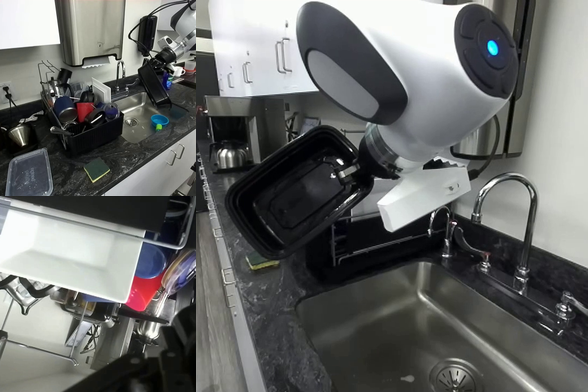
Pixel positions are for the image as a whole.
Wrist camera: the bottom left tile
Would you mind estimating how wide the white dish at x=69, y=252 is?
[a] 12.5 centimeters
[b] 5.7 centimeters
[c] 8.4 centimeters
[c] 8.4 centimeters
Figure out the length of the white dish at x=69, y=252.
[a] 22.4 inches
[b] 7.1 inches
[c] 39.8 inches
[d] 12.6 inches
[b] 7.1 inches
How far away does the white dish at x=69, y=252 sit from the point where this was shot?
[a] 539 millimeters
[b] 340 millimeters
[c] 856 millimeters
[b] 340 millimeters
